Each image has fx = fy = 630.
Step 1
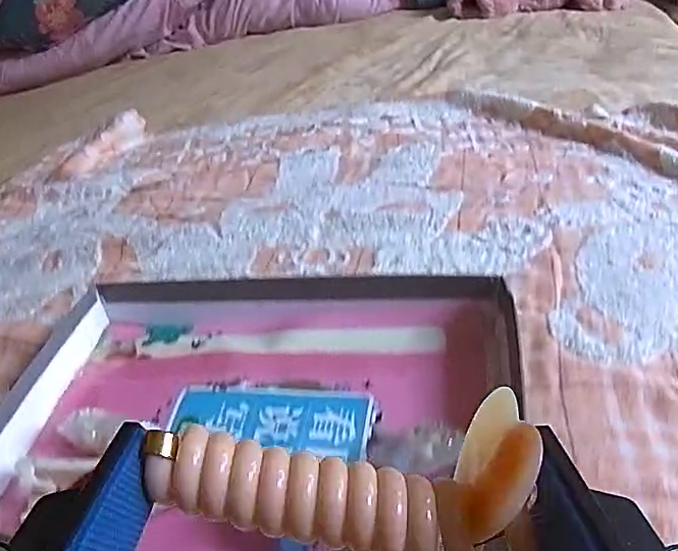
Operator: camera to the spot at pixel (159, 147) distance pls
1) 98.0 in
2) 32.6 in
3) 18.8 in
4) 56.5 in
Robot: 2) 32.6 in
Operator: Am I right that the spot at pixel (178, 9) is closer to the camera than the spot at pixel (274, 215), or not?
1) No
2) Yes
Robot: 1) No
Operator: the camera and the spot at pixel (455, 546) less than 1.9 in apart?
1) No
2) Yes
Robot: 1) No
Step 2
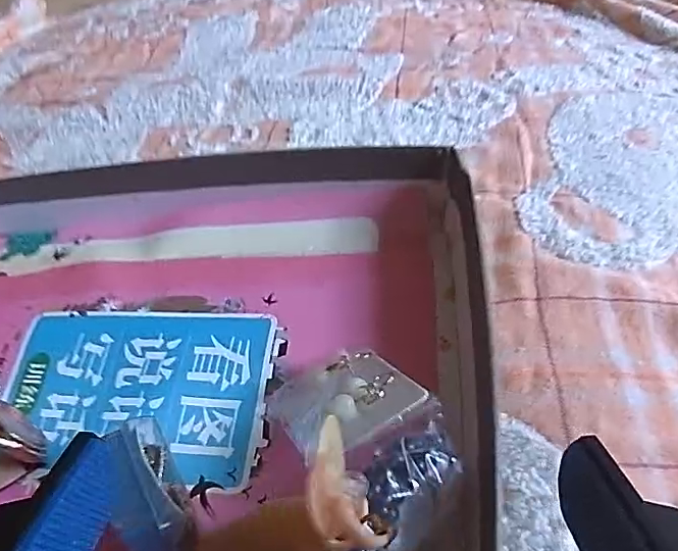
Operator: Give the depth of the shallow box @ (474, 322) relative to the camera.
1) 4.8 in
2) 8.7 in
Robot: 2) 8.7 in
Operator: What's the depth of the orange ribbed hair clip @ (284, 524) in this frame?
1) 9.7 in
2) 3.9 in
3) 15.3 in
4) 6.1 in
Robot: 4) 6.1 in
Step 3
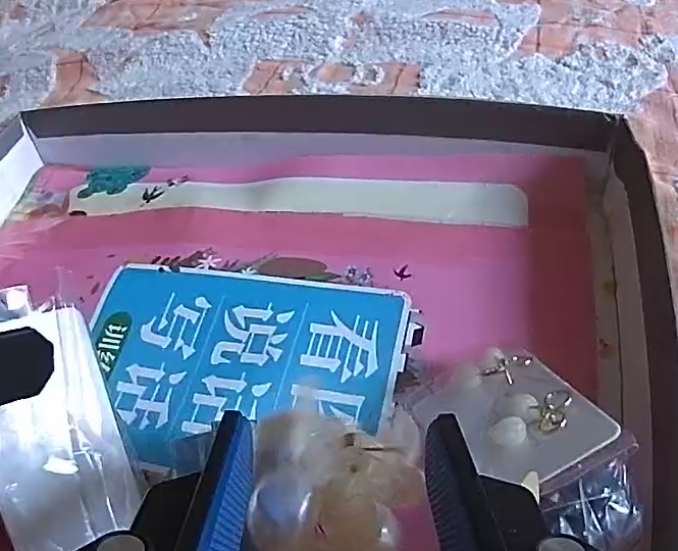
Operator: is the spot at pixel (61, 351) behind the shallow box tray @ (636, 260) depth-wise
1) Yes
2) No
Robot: 2) No
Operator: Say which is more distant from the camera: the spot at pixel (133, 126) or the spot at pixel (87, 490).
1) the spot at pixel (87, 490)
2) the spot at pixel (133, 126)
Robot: 2) the spot at pixel (133, 126)
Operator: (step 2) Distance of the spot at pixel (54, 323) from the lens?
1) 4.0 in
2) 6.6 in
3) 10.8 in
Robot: 3) 10.8 in
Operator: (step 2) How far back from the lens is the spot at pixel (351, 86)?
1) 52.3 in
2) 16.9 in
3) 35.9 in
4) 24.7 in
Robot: 2) 16.9 in
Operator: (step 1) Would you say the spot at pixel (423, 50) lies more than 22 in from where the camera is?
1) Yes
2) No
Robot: 1) Yes
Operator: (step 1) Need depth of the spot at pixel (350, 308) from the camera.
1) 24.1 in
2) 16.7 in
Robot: 2) 16.7 in
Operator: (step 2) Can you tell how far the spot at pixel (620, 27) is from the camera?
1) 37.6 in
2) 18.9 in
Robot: 2) 18.9 in
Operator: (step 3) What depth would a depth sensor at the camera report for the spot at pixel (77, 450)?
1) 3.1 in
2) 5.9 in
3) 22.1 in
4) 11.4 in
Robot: 2) 5.9 in
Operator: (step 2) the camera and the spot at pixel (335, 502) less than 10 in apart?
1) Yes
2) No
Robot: 1) Yes
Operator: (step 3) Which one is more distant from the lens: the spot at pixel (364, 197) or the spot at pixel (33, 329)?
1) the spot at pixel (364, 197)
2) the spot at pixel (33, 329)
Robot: 1) the spot at pixel (364, 197)
